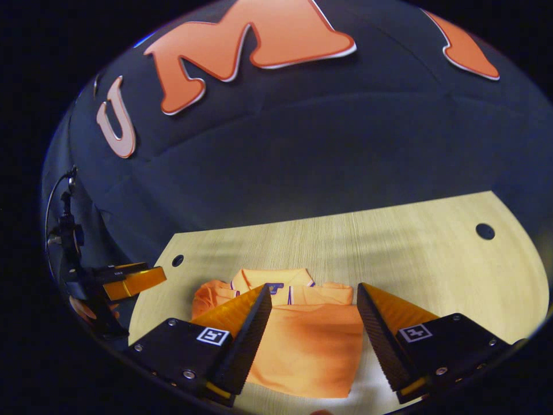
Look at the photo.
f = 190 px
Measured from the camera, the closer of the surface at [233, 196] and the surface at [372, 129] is the surface at [372, 129].
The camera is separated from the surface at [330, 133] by 27.1cm.
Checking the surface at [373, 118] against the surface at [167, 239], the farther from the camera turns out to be the surface at [167, 239].
